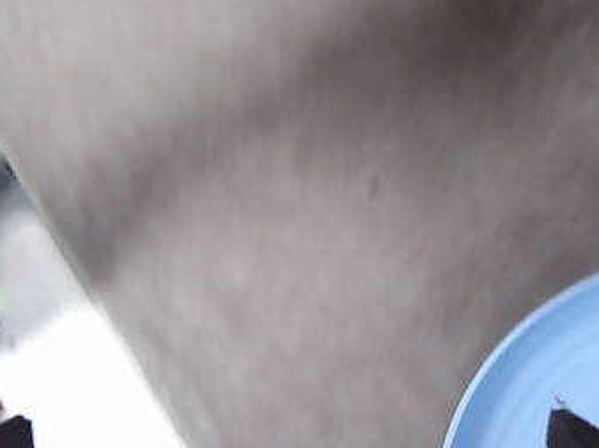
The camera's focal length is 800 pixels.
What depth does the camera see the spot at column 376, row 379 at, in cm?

35.6cm

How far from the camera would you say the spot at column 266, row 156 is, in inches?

17.2in

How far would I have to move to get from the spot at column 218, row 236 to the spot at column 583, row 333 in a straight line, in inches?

7.8in

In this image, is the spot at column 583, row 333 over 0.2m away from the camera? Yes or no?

Yes

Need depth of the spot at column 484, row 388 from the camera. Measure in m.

0.306m

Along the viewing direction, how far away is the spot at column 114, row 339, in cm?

42.7cm

